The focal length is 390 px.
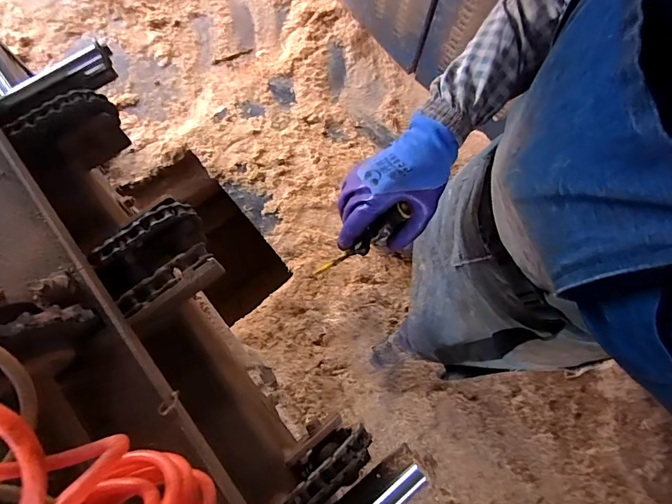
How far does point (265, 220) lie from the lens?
141.0 centimetres

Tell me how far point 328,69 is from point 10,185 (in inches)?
53.50

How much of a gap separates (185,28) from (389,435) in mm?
1843

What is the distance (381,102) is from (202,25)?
88.7 cm

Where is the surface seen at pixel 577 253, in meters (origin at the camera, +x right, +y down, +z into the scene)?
(0.135, 0.001, 0.220)

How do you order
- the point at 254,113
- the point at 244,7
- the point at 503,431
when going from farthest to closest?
the point at 244,7 → the point at 254,113 → the point at 503,431

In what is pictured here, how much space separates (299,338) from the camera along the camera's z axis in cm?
129.6

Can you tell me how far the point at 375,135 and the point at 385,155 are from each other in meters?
1.171

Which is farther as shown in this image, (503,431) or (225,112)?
(225,112)

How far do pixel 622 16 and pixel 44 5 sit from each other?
7.624ft

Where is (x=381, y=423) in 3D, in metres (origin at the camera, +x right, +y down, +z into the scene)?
(0.143, 0.546, 1.245)

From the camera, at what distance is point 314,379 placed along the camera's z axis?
1.247 metres

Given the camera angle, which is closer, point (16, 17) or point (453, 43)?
point (453, 43)

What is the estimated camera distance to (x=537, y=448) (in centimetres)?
127.2

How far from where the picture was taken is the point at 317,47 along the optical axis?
1672mm

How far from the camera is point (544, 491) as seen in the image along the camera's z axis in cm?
122.7

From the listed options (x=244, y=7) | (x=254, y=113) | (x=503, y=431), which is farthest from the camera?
(x=244, y=7)

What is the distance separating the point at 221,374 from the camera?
21.69 inches

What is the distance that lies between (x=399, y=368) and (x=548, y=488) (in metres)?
0.579

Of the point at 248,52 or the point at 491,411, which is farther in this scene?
the point at 248,52

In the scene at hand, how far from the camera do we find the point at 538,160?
0.859 feet

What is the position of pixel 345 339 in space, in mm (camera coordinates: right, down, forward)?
(31, 295, 1322)

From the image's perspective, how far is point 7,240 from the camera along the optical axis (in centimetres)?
48.2
